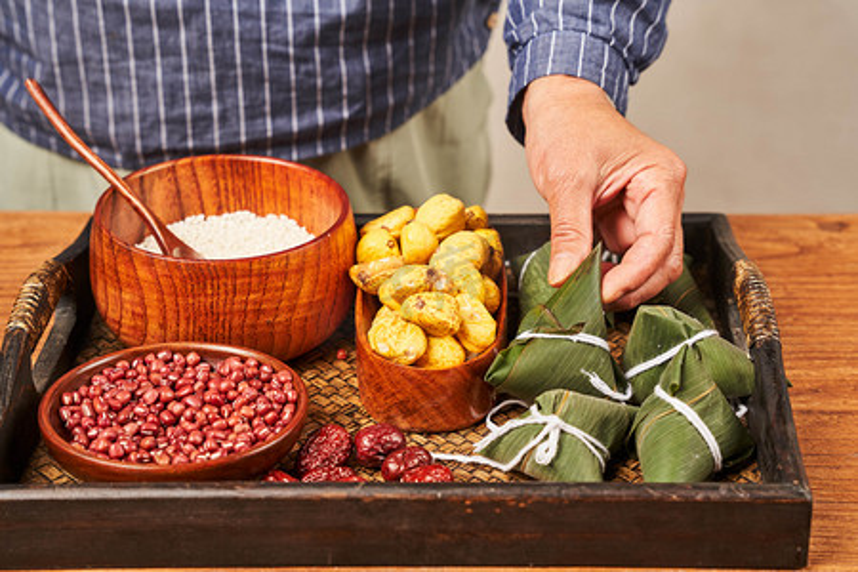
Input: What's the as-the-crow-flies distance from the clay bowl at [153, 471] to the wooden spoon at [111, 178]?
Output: 9.3 in
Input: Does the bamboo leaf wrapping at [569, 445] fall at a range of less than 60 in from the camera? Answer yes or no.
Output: Yes
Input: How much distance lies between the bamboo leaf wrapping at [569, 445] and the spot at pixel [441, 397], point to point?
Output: 3.2 in
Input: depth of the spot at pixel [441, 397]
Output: 34.8 in
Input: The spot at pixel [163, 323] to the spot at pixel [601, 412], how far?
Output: 10.3 in
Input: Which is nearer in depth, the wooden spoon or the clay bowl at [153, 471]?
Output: The clay bowl
